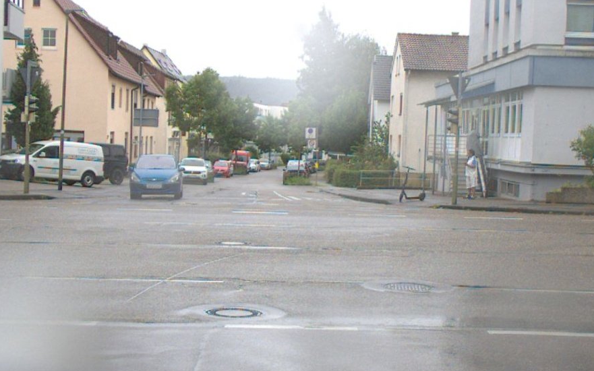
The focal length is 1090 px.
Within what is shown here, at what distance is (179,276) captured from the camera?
1636 centimetres

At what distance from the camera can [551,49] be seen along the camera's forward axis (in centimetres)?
3725

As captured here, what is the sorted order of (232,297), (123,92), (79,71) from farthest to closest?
(123,92) → (79,71) → (232,297)

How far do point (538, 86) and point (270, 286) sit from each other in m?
24.0

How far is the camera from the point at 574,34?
37.7m

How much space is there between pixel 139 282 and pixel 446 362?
6336 millimetres

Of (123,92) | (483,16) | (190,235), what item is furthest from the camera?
(123,92)

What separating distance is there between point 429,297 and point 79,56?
5355cm

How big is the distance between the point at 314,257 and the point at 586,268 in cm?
457

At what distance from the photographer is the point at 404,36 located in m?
78.1

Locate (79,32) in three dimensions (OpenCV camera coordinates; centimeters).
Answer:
(-1307, -879, 6540)

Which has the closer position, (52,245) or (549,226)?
(52,245)

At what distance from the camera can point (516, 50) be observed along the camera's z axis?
40.6 meters

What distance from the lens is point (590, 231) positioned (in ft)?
81.2

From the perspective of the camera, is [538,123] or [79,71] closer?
[538,123]

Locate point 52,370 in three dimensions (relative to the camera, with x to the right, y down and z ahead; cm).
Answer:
(-216, 156, 955)

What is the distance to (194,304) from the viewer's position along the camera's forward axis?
13.9 metres

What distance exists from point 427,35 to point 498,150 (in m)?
35.3

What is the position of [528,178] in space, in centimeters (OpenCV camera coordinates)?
(809, -23, 3813)

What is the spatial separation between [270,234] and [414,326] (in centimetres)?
1031

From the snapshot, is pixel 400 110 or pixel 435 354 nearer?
pixel 435 354

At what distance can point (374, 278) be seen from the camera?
1611 cm

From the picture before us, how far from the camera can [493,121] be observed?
46126 millimetres
